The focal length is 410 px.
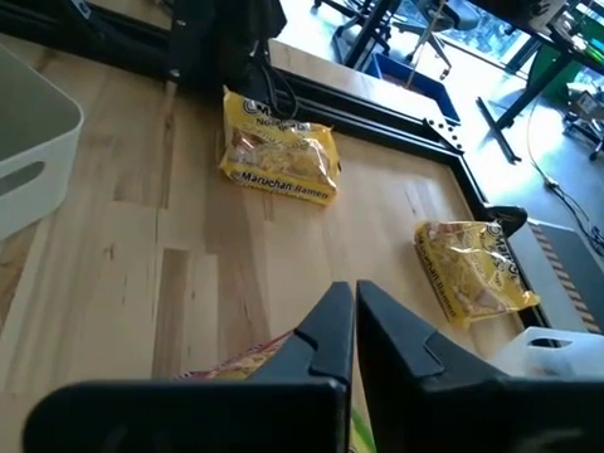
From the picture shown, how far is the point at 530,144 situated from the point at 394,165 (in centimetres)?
321.1

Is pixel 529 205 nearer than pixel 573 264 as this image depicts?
No

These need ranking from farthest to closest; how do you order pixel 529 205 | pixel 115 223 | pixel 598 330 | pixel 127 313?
pixel 529 205 → pixel 598 330 → pixel 115 223 → pixel 127 313

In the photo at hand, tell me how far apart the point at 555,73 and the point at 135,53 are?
10.338 feet

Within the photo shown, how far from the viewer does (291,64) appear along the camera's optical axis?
1.930ft

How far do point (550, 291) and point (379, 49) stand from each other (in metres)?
1.891

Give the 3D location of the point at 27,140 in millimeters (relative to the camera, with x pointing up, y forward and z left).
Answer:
(65, 313, 207)

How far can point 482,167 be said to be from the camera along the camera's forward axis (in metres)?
2.604

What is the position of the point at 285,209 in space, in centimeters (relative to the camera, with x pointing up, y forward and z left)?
(1.7, 41.8, 1.7)

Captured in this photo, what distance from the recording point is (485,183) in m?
2.502

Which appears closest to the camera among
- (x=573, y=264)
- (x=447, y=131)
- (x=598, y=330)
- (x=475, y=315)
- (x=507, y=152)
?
(x=475, y=315)

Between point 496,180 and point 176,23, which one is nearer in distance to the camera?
point 176,23

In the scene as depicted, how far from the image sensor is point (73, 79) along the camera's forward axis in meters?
0.403

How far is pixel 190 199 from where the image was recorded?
37.5 centimetres

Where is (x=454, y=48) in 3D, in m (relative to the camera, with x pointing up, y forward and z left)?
(1.637, 3.672, -1.406)

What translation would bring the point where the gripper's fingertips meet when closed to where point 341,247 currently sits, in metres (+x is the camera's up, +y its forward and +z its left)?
(-0.003, 0.311, -0.026)

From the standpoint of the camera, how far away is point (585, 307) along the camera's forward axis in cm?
210.3

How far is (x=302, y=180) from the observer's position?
0.419 m

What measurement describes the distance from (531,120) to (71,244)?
159.98 inches

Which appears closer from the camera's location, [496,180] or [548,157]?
[496,180]

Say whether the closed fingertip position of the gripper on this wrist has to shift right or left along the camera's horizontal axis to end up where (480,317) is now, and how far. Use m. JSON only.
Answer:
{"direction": "right", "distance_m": 0.166}

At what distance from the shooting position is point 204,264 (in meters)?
0.340

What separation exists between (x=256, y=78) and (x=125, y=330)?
0.314 m

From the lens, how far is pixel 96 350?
0.269 meters

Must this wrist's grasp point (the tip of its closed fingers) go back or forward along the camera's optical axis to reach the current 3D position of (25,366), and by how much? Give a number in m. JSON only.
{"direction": "forward", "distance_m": 0.139}

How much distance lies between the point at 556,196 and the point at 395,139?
9.209 feet

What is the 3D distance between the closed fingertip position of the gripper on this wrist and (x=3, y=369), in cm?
24.1
